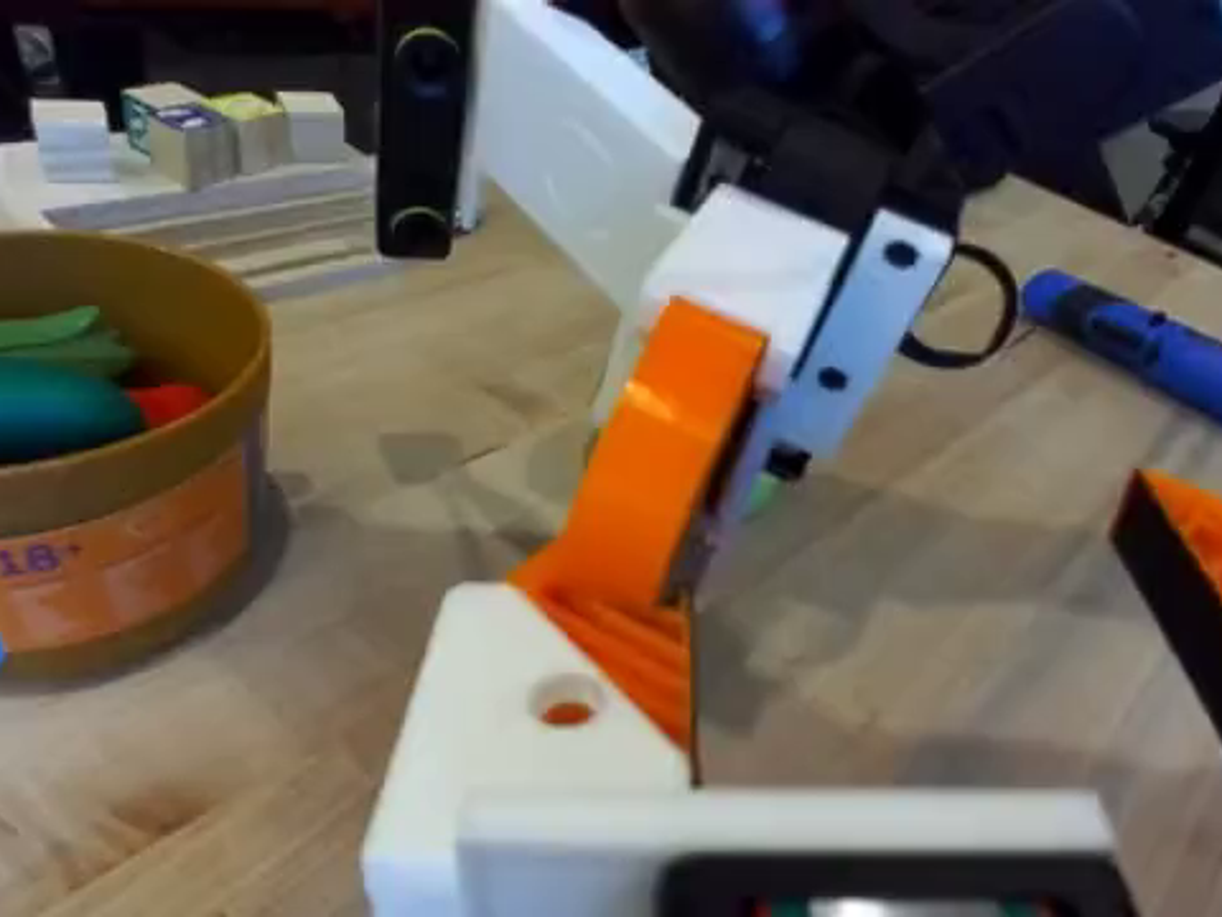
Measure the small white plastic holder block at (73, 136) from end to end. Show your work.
True size ≈ 3.8 cm
Opposite edges: (73, 100), (73, 182)
Apparent size = 182 - 100 = 82 px
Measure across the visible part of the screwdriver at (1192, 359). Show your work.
True size ≈ 4.1 cm
Opposite edges: (1174, 396), (1204, 337)
Apparent size = √((1204 - 1174)² + (396 - 337)²) = 66 px
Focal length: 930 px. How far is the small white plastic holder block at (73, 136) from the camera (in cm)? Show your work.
Depth = focal length · true size / apparent size = 930 · 3.8 / 82 = 43.1 cm
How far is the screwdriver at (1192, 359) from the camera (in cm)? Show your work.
Depth = focal length · true size / apparent size = 930 · 4.1 / 66 = 57.8 cm
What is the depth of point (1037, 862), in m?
0.08
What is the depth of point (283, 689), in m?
0.32
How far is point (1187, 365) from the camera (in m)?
0.60
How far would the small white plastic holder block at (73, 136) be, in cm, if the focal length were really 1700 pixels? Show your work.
Depth = focal length · true size / apparent size = 1700 · 3.8 / 82 = 78.8 cm
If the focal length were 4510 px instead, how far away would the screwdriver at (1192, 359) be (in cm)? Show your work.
Depth = focal length · true size / apparent size = 4510 · 4.1 / 66 = 280.2 cm
